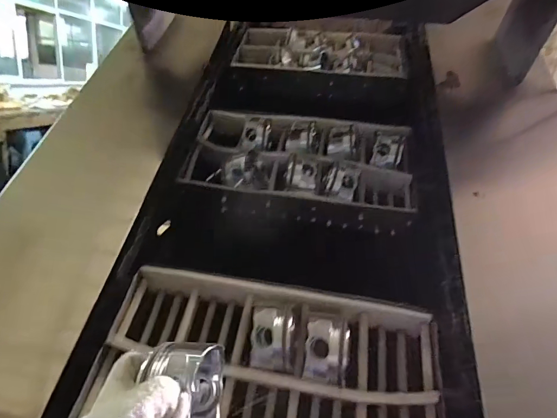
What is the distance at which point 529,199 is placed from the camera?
0.57 m

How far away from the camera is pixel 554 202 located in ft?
1.78

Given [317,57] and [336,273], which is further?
[317,57]

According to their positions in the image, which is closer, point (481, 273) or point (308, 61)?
point (481, 273)

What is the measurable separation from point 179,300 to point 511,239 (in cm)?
51.6

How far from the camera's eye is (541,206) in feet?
1.82

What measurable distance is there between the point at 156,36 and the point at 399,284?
0.67m

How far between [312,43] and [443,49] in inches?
12.83

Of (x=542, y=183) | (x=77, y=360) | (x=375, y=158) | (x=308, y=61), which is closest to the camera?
(x=77, y=360)

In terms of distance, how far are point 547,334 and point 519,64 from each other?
0.43 meters

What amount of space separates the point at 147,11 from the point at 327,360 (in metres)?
0.68

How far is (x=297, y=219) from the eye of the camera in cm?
66.1

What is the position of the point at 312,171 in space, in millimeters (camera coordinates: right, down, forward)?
(59, -66, 637)

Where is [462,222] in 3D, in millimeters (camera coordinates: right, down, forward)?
(313, 24, 632)

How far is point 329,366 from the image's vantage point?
0.43 m

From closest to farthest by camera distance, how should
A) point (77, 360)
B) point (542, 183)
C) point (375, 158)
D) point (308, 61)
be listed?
1. point (77, 360)
2. point (542, 183)
3. point (375, 158)
4. point (308, 61)

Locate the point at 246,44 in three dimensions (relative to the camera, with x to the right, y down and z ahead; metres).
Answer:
(-0.085, -0.431, 0.950)

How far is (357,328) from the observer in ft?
1.66

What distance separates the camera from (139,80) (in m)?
0.69

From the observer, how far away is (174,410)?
0.27 meters

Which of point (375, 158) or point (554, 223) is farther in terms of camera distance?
point (375, 158)

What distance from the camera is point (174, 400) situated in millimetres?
275

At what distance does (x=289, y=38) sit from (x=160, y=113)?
385 millimetres
